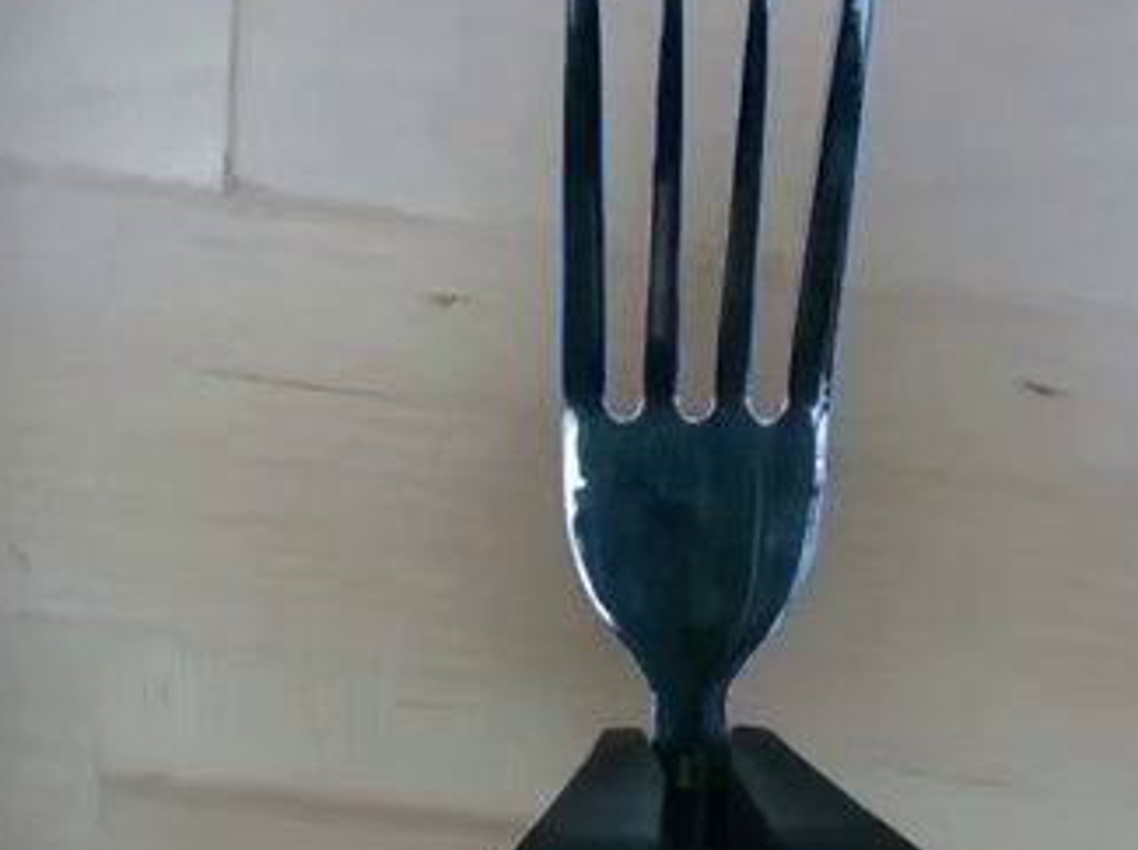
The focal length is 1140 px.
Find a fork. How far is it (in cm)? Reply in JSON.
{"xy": [691, 491], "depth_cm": 10.2}
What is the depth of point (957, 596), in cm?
11.6
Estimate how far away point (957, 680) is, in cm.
11.9
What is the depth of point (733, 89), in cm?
10.4
